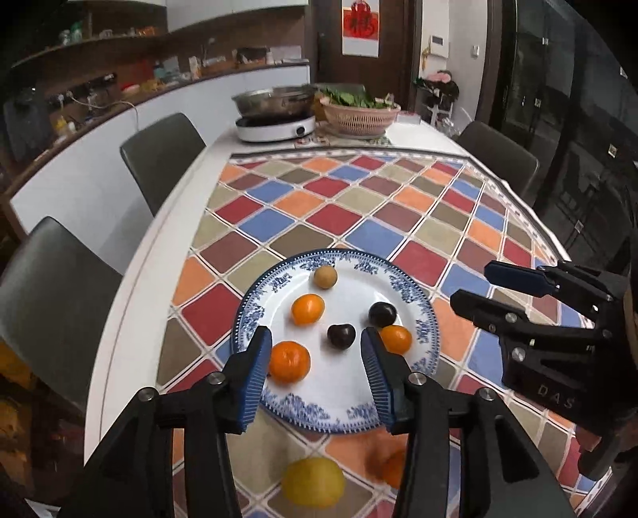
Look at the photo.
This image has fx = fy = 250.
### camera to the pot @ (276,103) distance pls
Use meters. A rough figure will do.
0.54 m

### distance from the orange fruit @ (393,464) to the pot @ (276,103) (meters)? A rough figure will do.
0.75 m

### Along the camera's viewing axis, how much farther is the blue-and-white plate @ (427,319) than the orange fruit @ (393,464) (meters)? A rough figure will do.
0.11 m

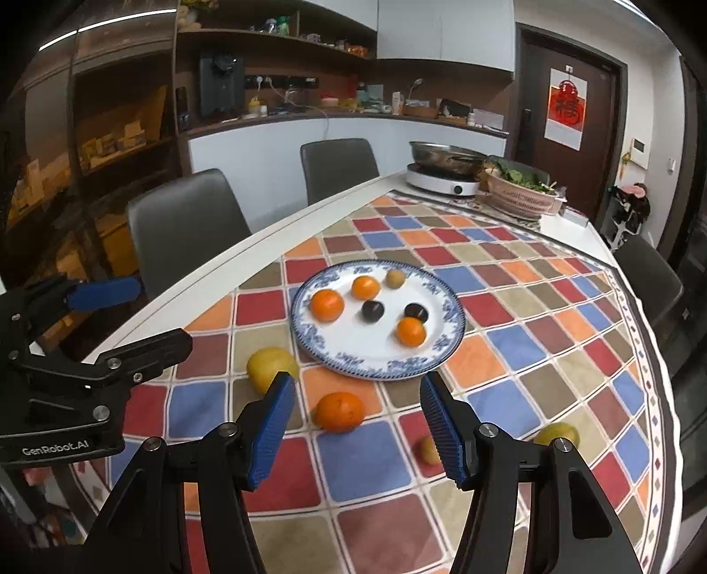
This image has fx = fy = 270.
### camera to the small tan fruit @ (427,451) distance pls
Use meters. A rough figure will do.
0.19 m

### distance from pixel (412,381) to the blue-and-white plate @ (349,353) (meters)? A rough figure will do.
0.07 m

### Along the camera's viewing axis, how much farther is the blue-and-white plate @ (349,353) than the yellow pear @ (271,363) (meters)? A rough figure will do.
0.06 m

